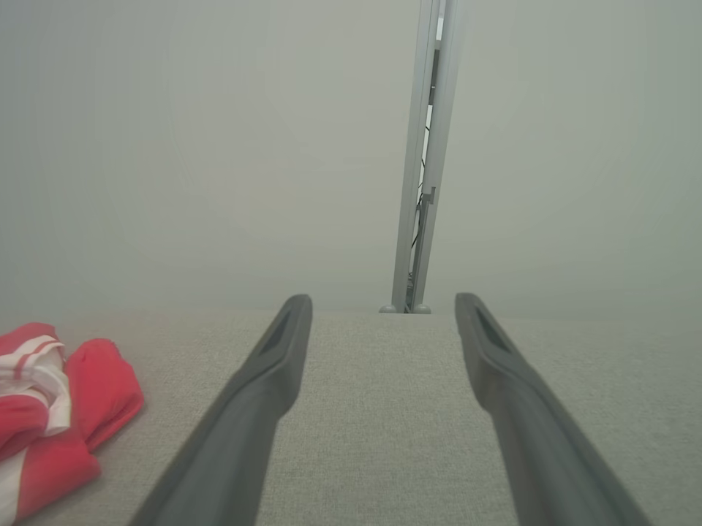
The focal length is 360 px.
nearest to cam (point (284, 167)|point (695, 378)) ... Point (695, 378).
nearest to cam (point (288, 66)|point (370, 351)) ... Point (370, 351).
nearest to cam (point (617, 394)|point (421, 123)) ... Point (617, 394).
